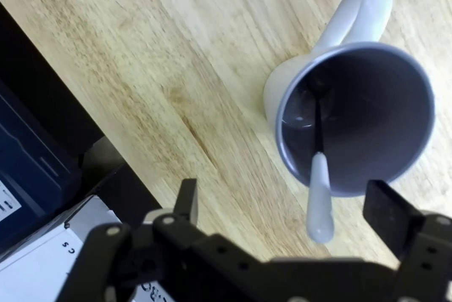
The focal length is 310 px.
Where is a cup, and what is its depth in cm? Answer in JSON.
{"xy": [378, 98], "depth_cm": 20.9}
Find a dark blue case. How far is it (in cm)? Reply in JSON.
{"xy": [31, 165], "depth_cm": 53.9}
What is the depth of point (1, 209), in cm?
56.6
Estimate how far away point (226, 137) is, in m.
0.300
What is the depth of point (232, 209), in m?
0.324
